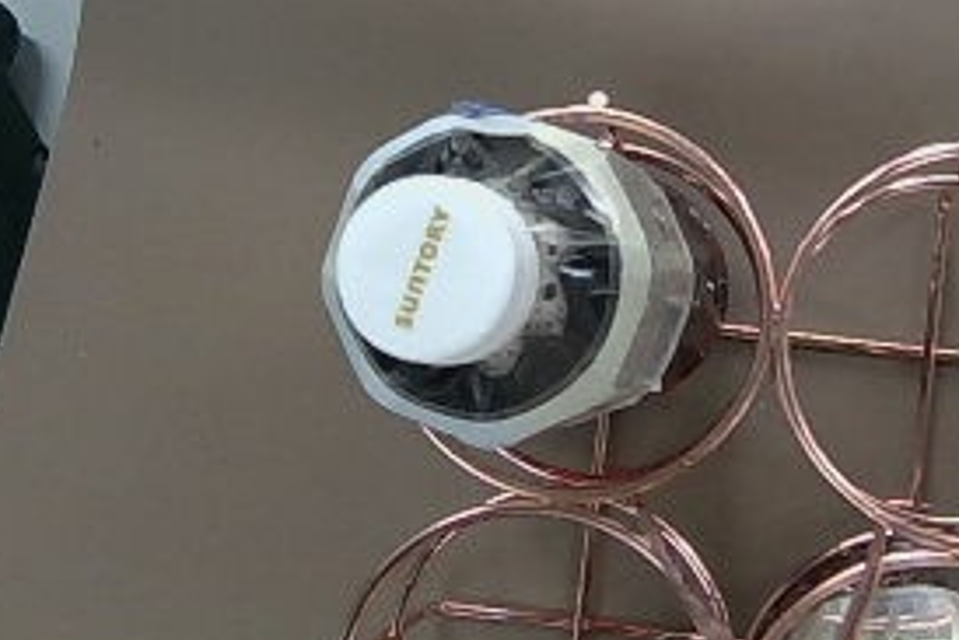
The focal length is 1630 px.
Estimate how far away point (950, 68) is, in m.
0.460
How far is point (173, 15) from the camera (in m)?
0.488
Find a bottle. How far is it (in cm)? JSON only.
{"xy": [523, 281], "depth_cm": 25.5}
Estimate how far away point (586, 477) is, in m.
0.455
